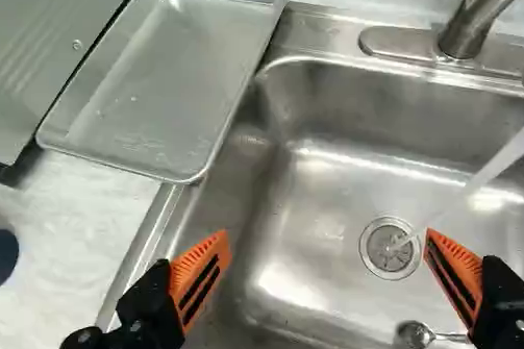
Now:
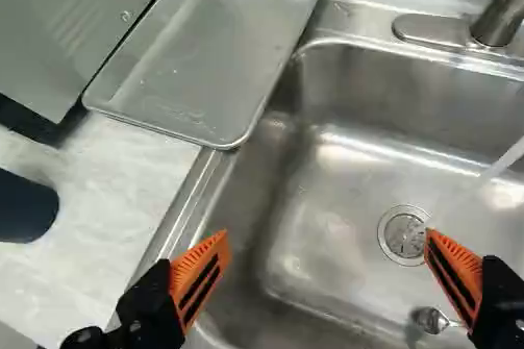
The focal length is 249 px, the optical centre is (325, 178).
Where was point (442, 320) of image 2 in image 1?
[427, 335]
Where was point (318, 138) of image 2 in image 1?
[295, 153]
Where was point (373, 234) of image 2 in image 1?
[355, 250]
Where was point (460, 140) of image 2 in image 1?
[438, 149]
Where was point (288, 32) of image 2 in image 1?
[251, 52]
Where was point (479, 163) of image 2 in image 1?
[460, 171]
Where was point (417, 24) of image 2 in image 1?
[384, 38]
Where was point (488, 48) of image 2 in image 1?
[456, 61]
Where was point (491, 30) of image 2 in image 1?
[457, 43]
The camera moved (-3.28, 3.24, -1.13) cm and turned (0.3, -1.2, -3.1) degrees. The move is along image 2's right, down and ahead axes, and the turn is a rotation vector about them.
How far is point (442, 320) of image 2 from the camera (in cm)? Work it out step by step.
Same point in image 1: (427, 335)
Lens distortion: small
With the camera's turn undone = (427, 335) rotated by (-0.3, 1.2, 3.1) degrees = (425, 344)
Shift in y = 344 - 320 = 24 px
Pixels from centre = 344 - 178 = 166 px
Depth = (focal length · move down - pixels from centre · move ahead) / shift = (249 · 3.24 - 166 · (-1.13)) / 24 = (806.76 - (-187.58)) / 24 = 994.34 / 24 = 41.4 cm
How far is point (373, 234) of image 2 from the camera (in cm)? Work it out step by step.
Same point in image 1: (355, 250)
Lens distortion: small
With the camera's turn undone = (355, 250) rotated by (-0.3, 1.2, 3.1) degrees = (356, 253)
Shift in y = 253 - 234 = 19 px
Pixels from centre = 253 - 178 = 75 px
Depth = (focal length · move down - pixels from centre · move ahead) / shift = (249 · 3.24 - 75 · (-1.13)) / 19 = (806.76 - (-84.75)) / 19 = 891.51 / 19 = 46.9 cm
